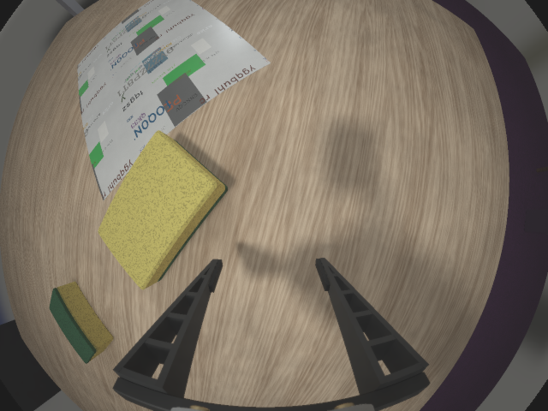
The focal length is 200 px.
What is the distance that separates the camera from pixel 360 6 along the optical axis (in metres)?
0.145

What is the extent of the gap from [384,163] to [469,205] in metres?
0.116

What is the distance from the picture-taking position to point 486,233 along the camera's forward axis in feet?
0.438

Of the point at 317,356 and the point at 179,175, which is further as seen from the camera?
the point at 317,356

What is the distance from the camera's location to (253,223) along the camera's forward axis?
0.146 metres

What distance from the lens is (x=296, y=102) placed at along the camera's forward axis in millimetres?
146

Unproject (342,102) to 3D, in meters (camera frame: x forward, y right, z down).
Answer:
(0.145, 0.057, -0.085)

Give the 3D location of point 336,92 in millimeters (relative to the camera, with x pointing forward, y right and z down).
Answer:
(145, 53, -94)

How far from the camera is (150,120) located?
153 millimetres

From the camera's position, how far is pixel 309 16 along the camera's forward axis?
0.148 metres

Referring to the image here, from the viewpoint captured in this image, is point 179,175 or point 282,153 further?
point 282,153

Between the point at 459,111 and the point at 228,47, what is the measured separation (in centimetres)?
25.4

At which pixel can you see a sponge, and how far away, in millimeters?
[158,209], 121 millimeters

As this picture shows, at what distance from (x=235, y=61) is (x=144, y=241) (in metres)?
0.170

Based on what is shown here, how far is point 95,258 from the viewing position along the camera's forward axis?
154mm

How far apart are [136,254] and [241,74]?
170 millimetres

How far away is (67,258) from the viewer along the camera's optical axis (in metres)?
0.157

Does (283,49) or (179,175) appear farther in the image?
(283,49)
